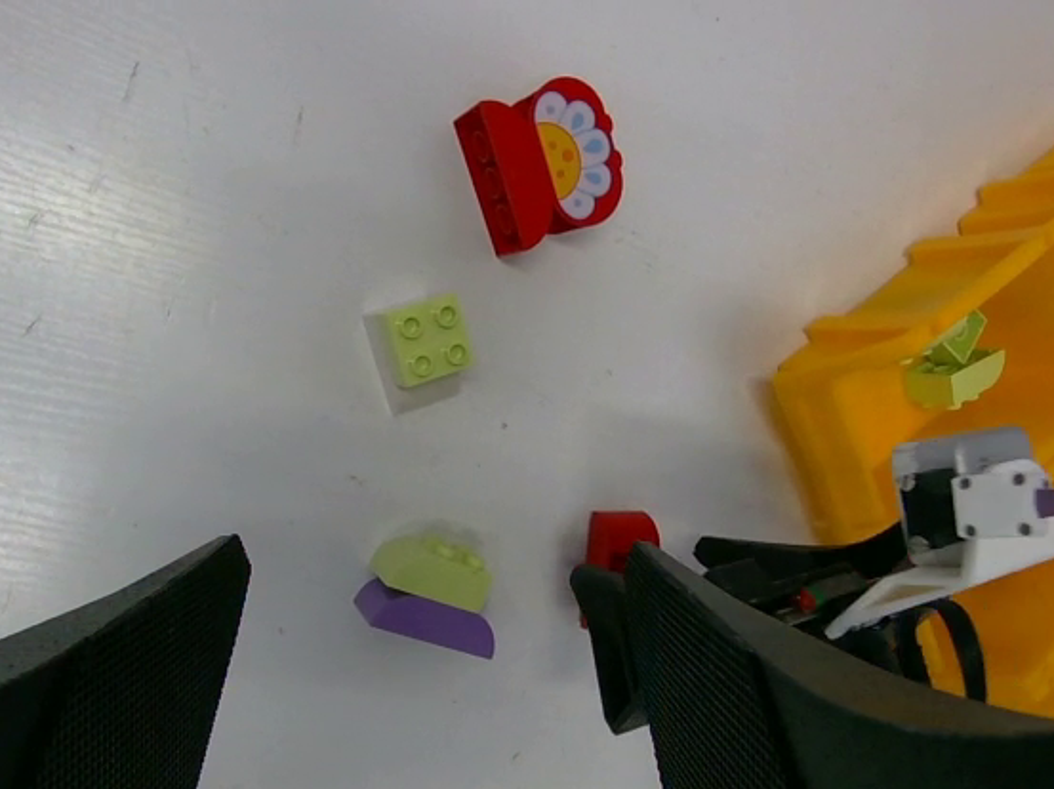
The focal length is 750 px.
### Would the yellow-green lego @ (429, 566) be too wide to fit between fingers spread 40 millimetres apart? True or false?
false

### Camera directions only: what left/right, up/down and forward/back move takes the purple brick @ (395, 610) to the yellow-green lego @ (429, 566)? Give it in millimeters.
15 right, 19 up and 4 forward

